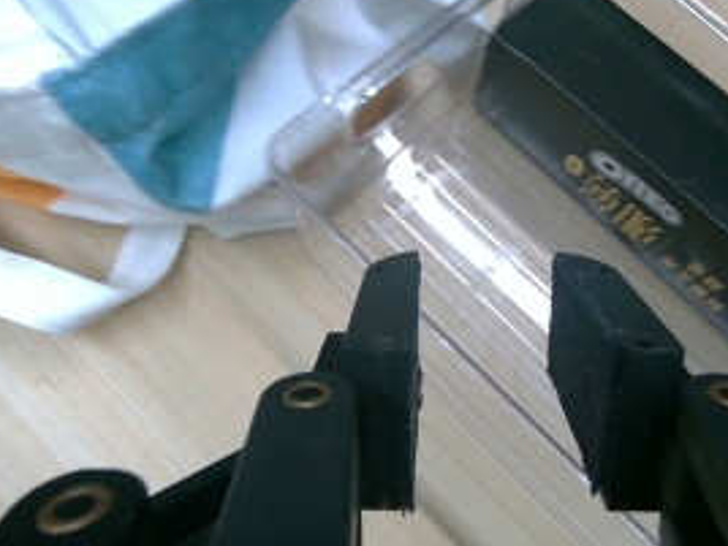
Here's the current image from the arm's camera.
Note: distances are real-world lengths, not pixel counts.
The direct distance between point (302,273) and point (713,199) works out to 15.9 cm.
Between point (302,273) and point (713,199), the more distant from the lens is point (302,273).
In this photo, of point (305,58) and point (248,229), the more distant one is point (248,229).
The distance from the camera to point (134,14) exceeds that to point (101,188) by 8.7 cm.
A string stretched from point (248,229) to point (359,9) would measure 9.8 cm.
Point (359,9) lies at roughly 22.9 cm from the camera.
